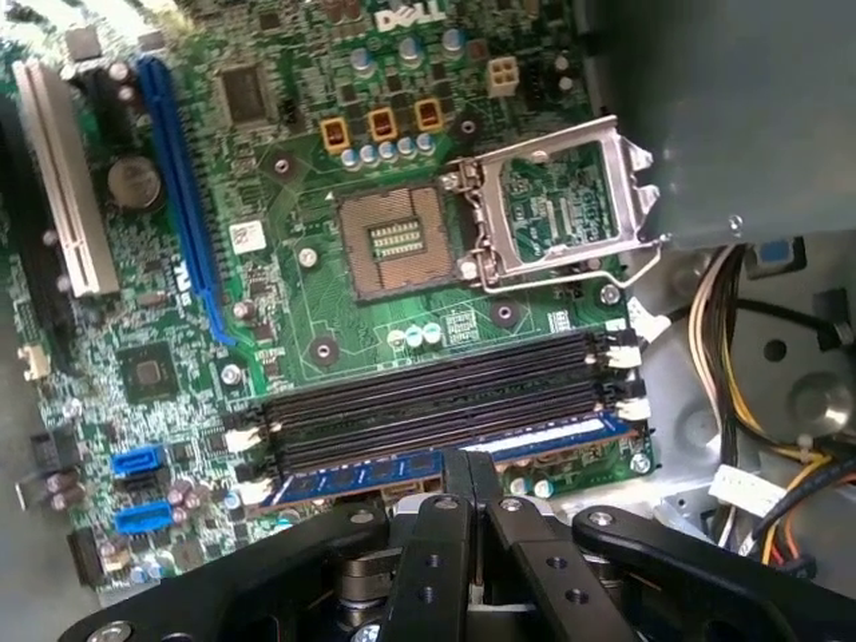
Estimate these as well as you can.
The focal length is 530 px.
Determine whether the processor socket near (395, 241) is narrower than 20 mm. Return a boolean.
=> false
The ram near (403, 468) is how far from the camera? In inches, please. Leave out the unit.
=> 7.8
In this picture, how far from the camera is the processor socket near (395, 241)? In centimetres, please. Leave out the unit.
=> 21.1
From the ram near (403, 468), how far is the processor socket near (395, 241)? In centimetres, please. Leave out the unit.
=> 8.8
